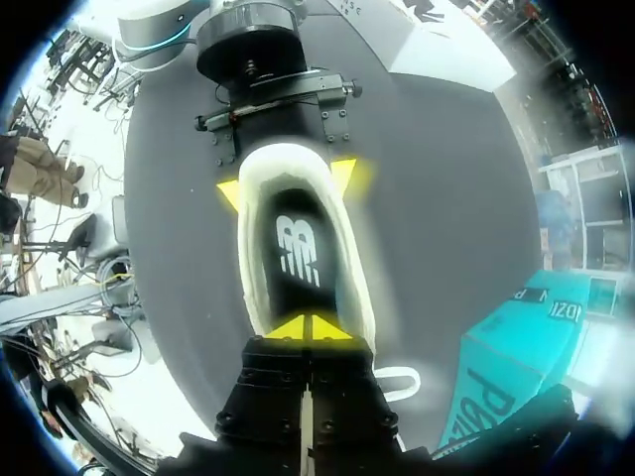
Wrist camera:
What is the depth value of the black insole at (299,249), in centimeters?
~16.6cm

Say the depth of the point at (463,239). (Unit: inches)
~8.5in

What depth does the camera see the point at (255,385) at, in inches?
~2.5in

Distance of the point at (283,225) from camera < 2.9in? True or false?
false

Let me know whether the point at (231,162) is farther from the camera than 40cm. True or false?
false

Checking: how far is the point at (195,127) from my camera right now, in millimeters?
~147mm

